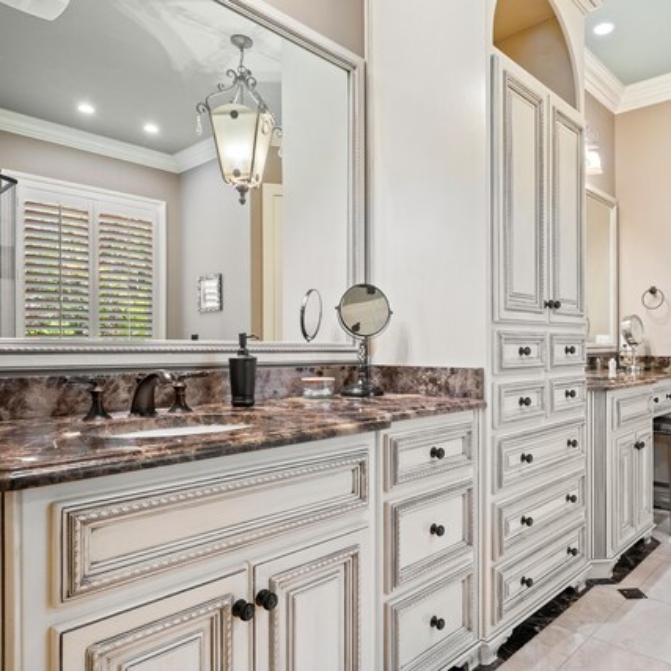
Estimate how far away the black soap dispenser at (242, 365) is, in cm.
170.7
